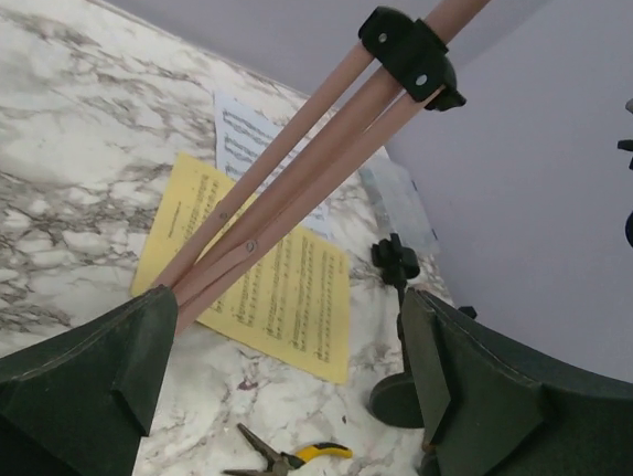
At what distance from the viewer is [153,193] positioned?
1.532 feet

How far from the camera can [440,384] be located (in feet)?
0.358

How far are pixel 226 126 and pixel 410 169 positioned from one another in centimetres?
53.9

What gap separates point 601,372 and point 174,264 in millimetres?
780

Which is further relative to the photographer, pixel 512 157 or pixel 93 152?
pixel 512 157

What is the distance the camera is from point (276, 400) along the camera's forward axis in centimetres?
45.9

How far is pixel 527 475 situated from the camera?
69mm

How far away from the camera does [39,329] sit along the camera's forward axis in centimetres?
32.5

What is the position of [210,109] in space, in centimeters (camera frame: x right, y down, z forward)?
(-15.1, -18.1, 61.0)

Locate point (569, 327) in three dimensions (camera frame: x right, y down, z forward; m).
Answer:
(0.464, 0.164, 0.792)

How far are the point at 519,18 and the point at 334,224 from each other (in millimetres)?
583

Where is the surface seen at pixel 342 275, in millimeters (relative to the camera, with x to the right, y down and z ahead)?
(38, 56, 648)

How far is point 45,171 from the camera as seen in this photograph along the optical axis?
0.389 metres

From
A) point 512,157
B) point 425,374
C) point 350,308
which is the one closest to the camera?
point 425,374

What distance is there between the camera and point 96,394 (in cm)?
9.1

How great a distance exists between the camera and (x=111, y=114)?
47.7 centimetres

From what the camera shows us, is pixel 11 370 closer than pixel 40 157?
Yes

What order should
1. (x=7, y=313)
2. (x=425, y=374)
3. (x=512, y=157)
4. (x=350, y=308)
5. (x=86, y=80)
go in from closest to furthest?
(x=425, y=374) < (x=7, y=313) < (x=86, y=80) < (x=350, y=308) < (x=512, y=157)

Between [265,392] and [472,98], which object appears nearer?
[265,392]

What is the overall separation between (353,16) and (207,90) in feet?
0.948

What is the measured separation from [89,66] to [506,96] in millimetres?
773

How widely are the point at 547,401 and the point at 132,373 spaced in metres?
0.094

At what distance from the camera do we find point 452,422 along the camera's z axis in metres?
0.101
